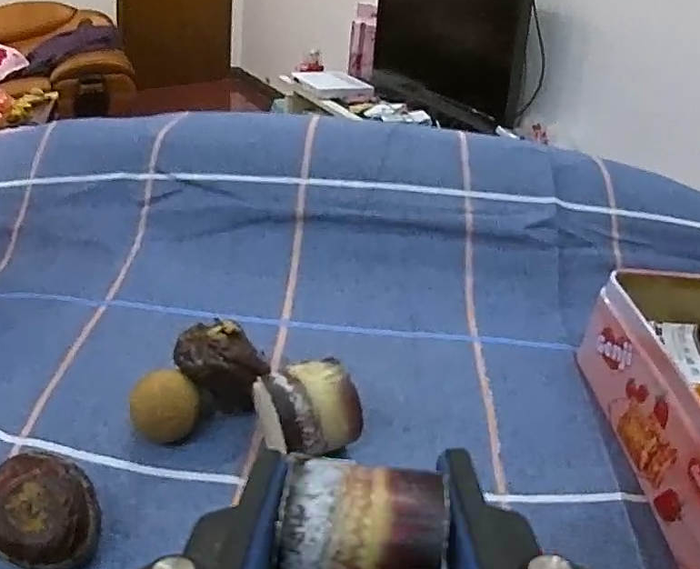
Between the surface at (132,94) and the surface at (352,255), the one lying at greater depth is the surface at (132,94).
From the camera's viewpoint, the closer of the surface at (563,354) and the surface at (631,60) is the surface at (563,354).
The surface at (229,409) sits 20 cm from the camera.
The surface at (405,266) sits 29 cm from the camera.
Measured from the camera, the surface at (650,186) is 31 cm away.
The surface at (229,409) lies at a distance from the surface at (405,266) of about 13 cm.
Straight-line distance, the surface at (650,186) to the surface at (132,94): 316 cm.
